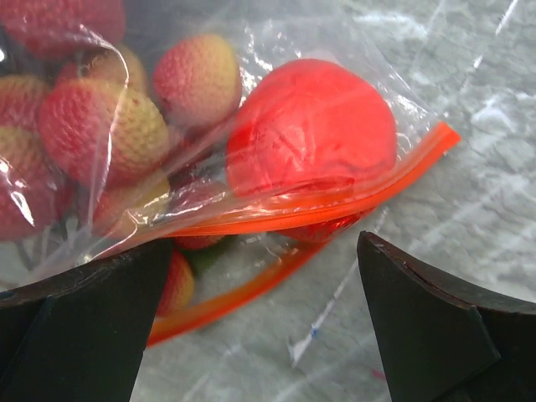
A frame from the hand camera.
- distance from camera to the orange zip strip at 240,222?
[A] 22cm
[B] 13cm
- B
